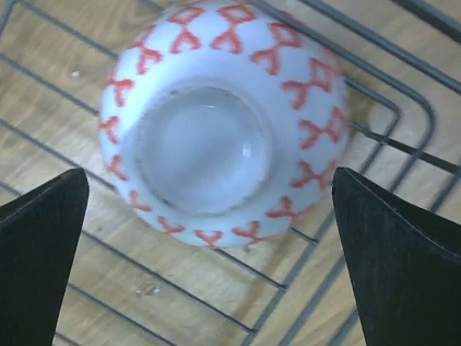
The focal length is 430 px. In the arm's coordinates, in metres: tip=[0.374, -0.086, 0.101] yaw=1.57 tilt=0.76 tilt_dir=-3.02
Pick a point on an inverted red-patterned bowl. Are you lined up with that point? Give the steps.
Inverted red-patterned bowl: at (223, 120)
Going straight down, the gripper lands at: (210, 176)
Error right in the picture ~ 0.005 m
Error up in the picture ~ 0.020 m
Picture right, in the arm's axes = (cos(yaw), sin(yaw)) = (cos(1.57), sin(1.57)) = (0.001, 1.000)
Picture up, in the arm's axes = (-sin(yaw), cos(yaw)) = (-1.000, 0.001)
Move = error right * picture right + error up * picture up = 0.005 * (0.001, 1.000) + 0.020 * (-1.000, 0.001) = (-0.020, 0.005) m
Goal = tip + move = (0.374, -0.086) + (-0.020, 0.005) = (0.354, -0.081) m
Length of the move = sqrt((-0.020)**2 + 0.005**2) = 0.021 m
Lined up (within 0.02 m)? 0.021 >= 0.02, so no
